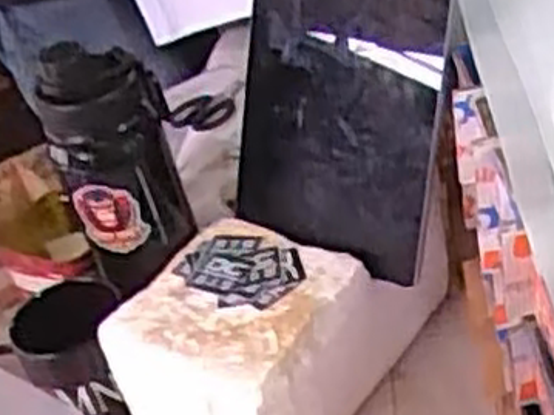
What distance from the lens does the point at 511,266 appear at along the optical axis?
22.69 inches

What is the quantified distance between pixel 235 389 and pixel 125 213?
15.3 centimetres

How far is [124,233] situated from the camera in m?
0.791

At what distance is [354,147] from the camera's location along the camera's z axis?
765 millimetres

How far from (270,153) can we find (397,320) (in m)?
0.160

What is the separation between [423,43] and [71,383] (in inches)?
13.80

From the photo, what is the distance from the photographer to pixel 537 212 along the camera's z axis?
1.848ft

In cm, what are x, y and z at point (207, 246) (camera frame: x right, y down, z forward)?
(-4.8, 2.8, 79.2)

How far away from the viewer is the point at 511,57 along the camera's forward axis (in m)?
0.665

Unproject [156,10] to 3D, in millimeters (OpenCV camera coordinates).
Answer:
(-155, -261, 1451)

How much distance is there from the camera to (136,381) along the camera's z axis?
78.1 cm

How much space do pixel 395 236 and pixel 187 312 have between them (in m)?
0.155

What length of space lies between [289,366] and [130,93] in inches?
8.70

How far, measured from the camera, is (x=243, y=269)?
77.2 cm

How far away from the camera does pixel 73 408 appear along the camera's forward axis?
811 mm

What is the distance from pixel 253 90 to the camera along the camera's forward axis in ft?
2.579

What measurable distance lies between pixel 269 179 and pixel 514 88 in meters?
0.256

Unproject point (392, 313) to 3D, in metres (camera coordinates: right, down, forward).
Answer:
(0.084, 0.078, 0.773)
